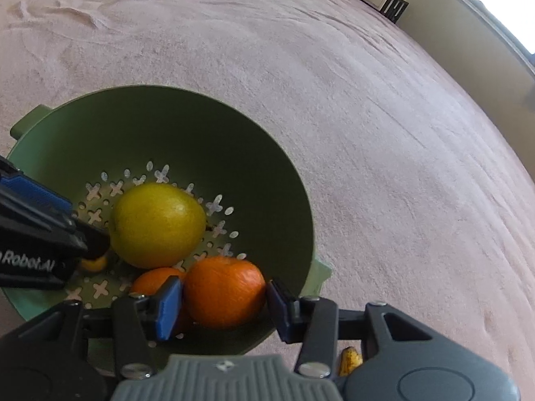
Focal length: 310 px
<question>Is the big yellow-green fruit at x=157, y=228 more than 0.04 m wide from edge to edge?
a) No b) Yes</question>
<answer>b</answer>
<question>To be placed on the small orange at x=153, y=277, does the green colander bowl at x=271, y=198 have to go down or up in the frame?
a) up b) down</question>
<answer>b</answer>
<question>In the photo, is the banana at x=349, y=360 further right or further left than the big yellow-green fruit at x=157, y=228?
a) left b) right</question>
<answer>b</answer>
